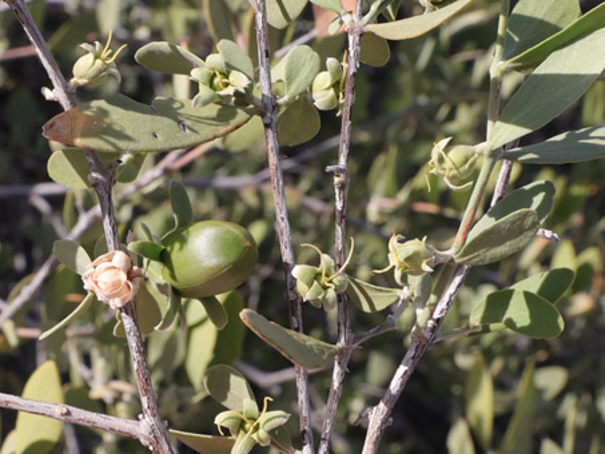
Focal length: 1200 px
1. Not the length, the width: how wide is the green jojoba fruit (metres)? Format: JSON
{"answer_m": 0.014}
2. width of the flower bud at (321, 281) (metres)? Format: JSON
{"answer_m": 0.010}
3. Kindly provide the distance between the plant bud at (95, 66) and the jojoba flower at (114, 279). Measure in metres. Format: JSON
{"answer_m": 0.041}
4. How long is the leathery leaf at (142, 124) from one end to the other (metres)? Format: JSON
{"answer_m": 0.035}
